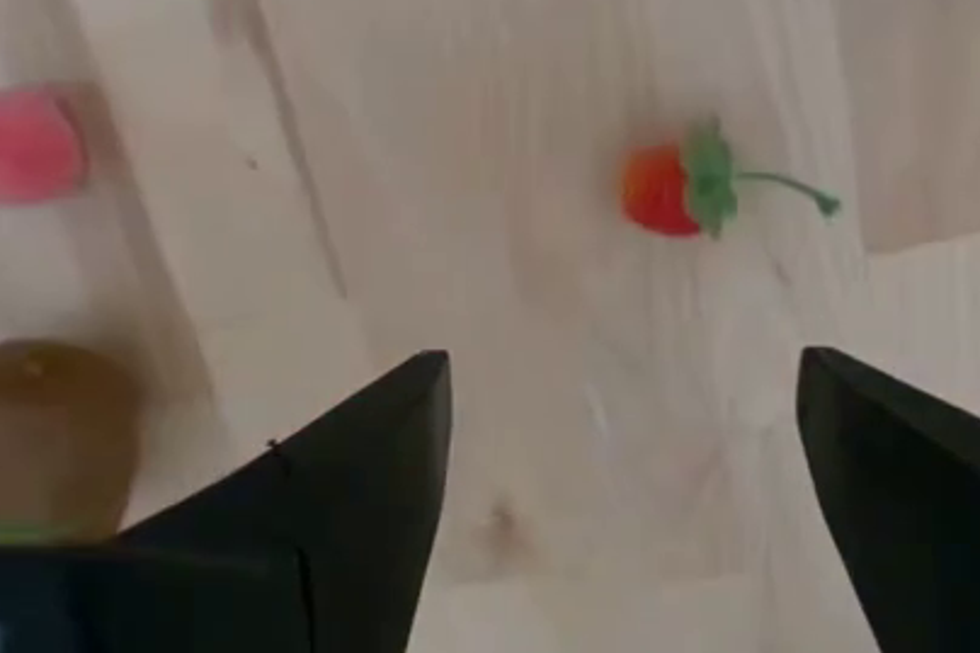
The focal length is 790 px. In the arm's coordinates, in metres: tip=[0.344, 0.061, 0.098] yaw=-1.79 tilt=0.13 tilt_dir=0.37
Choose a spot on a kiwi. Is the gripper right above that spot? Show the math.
Kiwi: pixel (23, 440)
Spot straight below the gripper: (616, 219)
Error right in the picture: about -0.144 m
Error up in the picture: about -0.048 m
Picture right, in the arm's axes = (cos(yaw), sin(yaw)) = (cos(-1.79), sin(-1.79)) = (-0.217, -0.976)
Picture up, in the arm's axes = (-sin(yaw), cos(yaw)) = (0.976, -0.217)
Move = error right * picture right + error up * picture up = -0.144 * (-0.217, -0.976) + (-0.048) * (0.976, -0.217) = (-0.016, 0.151) m
Target = tip + move = (0.344, 0.061) + (-0.016, 0.151) = (0.328, 0.212) m
Length of the move = sqrt((-0.016)^2 + 0.151^2) = 0.152 m
Lined up (within 0.02 m)? 0.152 >= 0.02, so no
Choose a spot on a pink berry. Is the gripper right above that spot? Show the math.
Pink berry: pixel (6, 142)
Spot straight below the gripper: (616, 219)
Error right in the picture: about -0.147 m
Error up in the picture: about 0.024 m
Picture right, in the arm's axes = (cos(yaw), sin(yaw)) = (cos(-1.79), sin(-1.79)) = (-0.217, -0.976)
Picture up, in the arm's axes = (-sin(yaw), cos(yaw)) = (0.976, -0.217)
Move = error right * picture right + error up * picture up = -0.147 * (-0.217, -0.976) + 0.024 * (0.976, -0.217) = (0.055, 0.138) m
Target = tip + move = (0.344, 0.061) + (0.055, 0.138) = (0.399, 0.199) m
Length of the move = sqrt(0.055^2 + 0.138^2) = 0.149 m
Lined up (within 0.02 m)? 0.149 >= 0.02, so no
